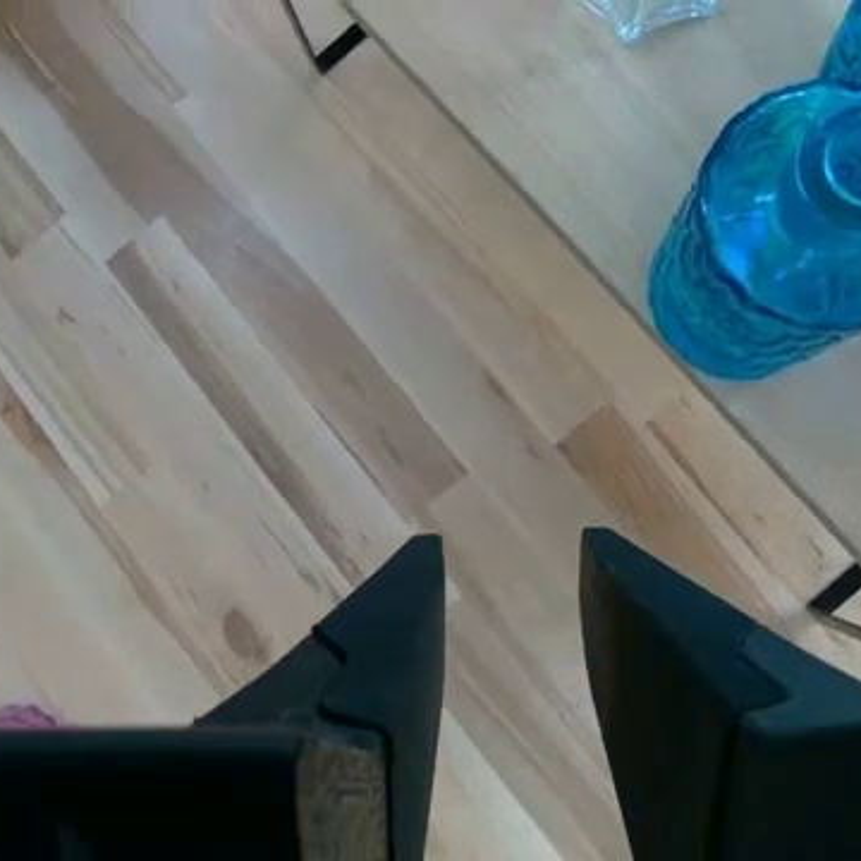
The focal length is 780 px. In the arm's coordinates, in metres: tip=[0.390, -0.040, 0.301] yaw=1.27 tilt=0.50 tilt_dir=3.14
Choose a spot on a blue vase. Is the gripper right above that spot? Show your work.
Blue vase: at (814, 235)
Spot straight below the gripper: (551, 535)
Gap right in the image ≈ 0.062 m
Gap up in the image ≈ 0.070 m
Image right, in the arm's axes = (cos(yaw), sin(yaw)) = (cos(1.27), sin(1.27)) = (0.296, 0.955)
Image up, in the arm's axes = (-sin(yaw), cos(yaw)) = (-0.955, 0.296)
Move = gap right * image right + gap up * image up = 0.062 * (0.296, 0.955) + 0.070 * (-0.955, 0.296) = (-0.048, 0.080) m
Target = tip + move = (0.390, -0.040) + (-0.048, 0.080) = (0.342, 0.040) m
Distance to move = sqrt((-0.048)^2 + 0.080^2) = 0.093 m
Lined up (within 0.02 m)? 0.093 >= 0.02, so no
